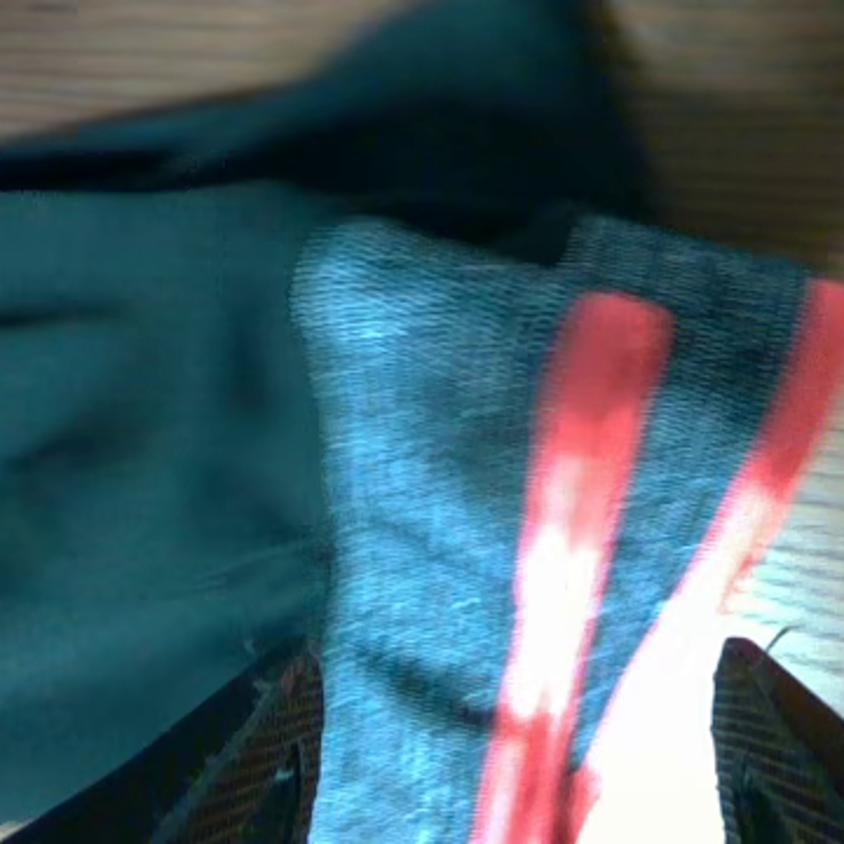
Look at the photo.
Q1. How far is the black garment at (x=55, y=519) from the end effector fingertips?
A1. The black garment at (x=55, y=519) is located 16.7 centimeters from the end effector's fingertips.

